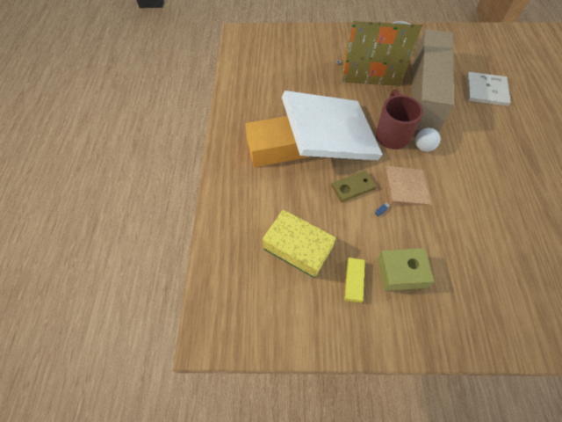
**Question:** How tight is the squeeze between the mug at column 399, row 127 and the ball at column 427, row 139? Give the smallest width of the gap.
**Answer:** 0.7 cm

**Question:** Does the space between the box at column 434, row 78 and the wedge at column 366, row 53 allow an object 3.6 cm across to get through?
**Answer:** no

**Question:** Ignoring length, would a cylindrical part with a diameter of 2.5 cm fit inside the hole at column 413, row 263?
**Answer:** no

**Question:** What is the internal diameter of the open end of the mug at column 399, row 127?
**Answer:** 6.1 cm

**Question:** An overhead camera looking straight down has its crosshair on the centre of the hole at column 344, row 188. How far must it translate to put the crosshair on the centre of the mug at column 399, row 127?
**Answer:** 16.7 cm

